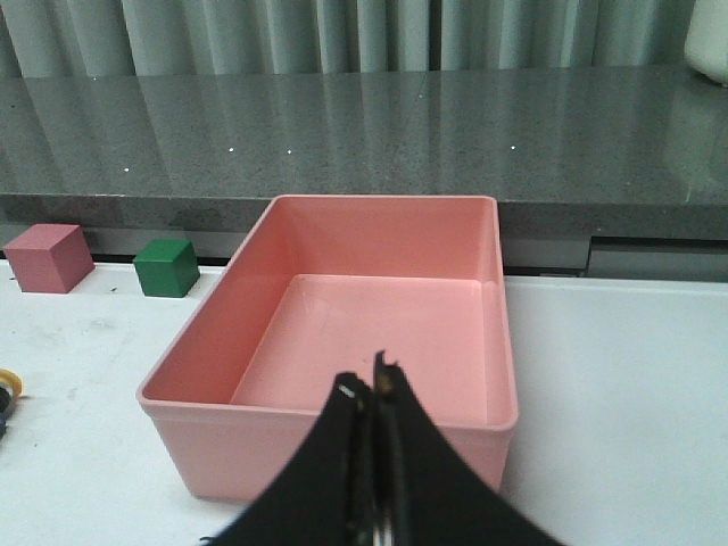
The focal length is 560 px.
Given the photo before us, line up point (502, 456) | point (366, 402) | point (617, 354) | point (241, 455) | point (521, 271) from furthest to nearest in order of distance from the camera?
1. point (521, 271)
2. point (617, 354)
3. point (241, 455)
4. point (502, 456)
5. point (366, 402)

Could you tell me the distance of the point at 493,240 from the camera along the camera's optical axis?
52.0cm

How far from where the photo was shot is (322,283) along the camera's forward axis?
64.3cm

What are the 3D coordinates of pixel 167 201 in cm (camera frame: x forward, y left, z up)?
(65.9, 22.6, 6.8)

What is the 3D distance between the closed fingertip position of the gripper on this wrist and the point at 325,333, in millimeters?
448

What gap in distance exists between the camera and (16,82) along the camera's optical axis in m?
1.27

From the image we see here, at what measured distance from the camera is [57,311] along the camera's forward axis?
2.082 feet

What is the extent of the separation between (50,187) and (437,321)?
0.51 meters

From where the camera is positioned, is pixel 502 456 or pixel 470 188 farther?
pixel 470 188

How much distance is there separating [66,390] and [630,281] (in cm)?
58.3

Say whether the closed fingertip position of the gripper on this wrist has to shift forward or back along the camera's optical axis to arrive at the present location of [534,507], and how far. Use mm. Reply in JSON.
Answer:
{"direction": "forward", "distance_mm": 272}

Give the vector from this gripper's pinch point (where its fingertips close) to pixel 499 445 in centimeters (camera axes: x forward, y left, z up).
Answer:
(20.7, -7.7, -7.5)

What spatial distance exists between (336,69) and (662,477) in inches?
39.78

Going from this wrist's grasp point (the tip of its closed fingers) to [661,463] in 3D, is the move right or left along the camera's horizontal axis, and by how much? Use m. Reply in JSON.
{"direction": "right", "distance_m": 0.217}

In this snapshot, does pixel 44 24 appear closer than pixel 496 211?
No

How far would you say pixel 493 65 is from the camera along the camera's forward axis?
114.7 cm

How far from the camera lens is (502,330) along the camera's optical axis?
39.4 cm

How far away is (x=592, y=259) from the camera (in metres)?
0.62

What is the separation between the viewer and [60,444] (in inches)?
18.29

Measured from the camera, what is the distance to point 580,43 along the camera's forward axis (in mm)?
1098

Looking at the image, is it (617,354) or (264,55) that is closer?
(617,354)

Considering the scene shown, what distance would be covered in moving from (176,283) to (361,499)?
1.931 feet

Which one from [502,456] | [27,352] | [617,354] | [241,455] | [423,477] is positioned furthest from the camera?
[27,352]

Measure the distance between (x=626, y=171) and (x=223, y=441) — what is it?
53.2 centimetres

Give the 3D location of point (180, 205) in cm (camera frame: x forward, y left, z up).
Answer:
(65.9, 21.1, 6.4)

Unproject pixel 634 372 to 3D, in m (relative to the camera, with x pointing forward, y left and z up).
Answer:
(0.496, -0.240, -0.099)

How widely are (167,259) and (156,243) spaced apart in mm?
46
